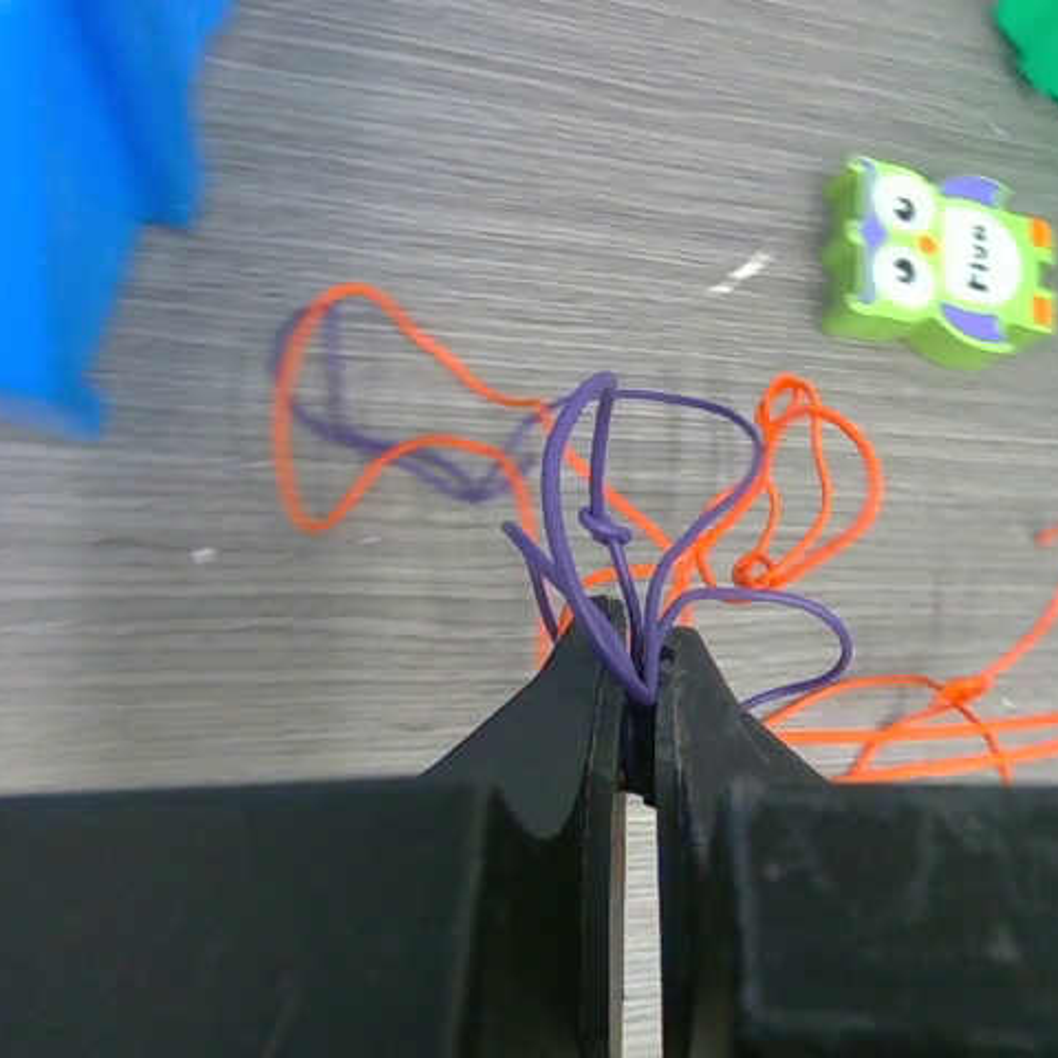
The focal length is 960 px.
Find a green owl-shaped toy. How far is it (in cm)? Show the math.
Position in the image: (940, 258)
Opposite edges: (924, 355), (955, 177)
Size in the image = sqrt((955 - 924)^2 + (355 - 177)^2) = 181 px
Actual size ≈ 5.3 cm
Distance from the camera = focal length * actual size / size in the image = 960 * 5.3 / 181 = 28.1 cm
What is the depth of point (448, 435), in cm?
23.8
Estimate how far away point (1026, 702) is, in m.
0.28
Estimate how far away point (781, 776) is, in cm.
8.6
